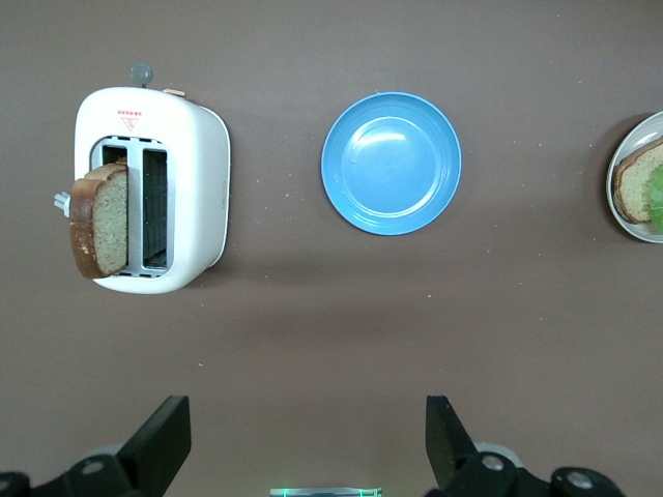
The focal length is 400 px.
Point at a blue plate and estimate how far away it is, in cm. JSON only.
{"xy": [392, 147], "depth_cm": 57.9}
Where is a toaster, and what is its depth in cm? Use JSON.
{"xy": [173, 142], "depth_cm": 41.7}
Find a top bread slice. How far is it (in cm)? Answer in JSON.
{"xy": [99, 196], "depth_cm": 36.8}
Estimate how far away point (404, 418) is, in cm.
68.1
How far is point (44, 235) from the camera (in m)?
0.590
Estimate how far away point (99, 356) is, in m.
0.634
